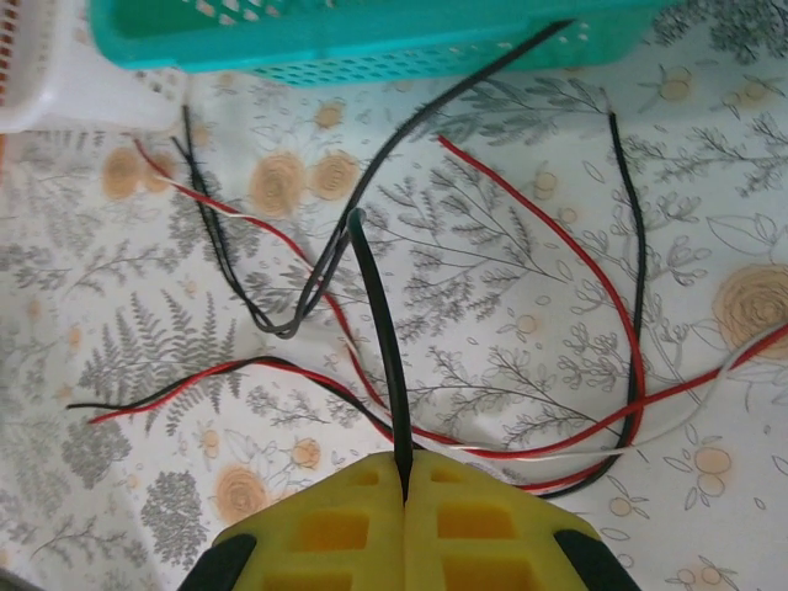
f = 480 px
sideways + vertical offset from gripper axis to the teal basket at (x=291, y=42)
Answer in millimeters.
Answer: 38 mm to the left, 81 mm up.
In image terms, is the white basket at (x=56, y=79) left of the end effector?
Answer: Yes.
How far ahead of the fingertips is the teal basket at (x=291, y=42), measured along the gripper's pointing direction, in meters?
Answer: 0.12 m.
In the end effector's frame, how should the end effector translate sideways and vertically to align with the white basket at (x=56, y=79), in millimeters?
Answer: 160 mm to the left, 69 mm up.
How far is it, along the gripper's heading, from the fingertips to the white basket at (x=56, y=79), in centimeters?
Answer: 18 cm.
